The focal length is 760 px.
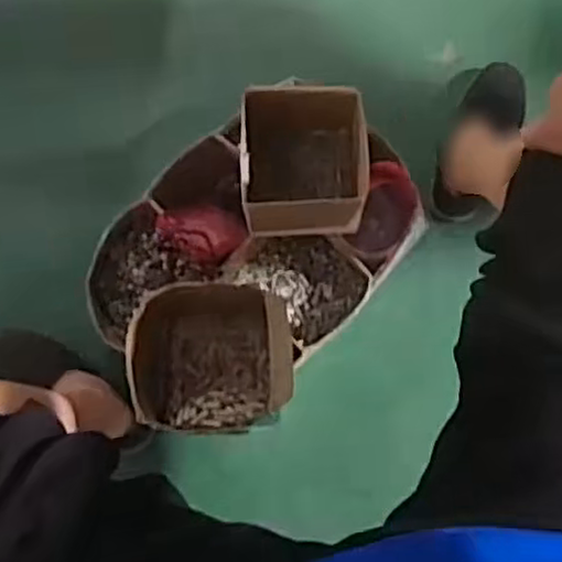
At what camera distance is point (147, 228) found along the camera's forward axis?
92.3 centimetres

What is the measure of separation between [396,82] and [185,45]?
0.290 m

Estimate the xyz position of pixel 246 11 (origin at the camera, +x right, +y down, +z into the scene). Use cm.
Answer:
(-4.7, -36.1, 100.0)

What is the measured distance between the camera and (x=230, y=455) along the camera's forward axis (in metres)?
0.914

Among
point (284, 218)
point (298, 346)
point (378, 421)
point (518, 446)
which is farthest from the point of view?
point (378, 421)

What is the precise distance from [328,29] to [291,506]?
2.054 feet

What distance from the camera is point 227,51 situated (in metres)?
1.015

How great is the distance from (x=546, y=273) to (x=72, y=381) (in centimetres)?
56.3

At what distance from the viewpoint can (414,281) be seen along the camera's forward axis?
0.983m

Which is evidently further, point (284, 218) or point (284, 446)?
point (284, 446)

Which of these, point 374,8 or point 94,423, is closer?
point 94,423

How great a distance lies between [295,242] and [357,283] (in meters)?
0.099

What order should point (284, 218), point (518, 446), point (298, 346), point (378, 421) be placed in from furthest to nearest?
point (378, 421), point (298, 346), point (284, 218), point (518, 446)

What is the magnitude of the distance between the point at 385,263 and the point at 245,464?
0.292m

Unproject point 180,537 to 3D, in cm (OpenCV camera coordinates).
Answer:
(-8.3, 21.4, 65.4)

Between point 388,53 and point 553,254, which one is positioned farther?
point 388,53

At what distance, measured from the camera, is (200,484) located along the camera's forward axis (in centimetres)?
89.4

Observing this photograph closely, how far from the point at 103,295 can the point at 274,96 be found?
325 mm

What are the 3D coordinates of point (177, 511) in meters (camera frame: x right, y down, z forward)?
(-0.086, 0.194, 0.657)

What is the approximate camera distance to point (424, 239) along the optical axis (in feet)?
3.242

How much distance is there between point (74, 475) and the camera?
1.790ft

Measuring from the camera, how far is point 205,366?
845 millimetres

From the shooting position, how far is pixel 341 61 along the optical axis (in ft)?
3.387
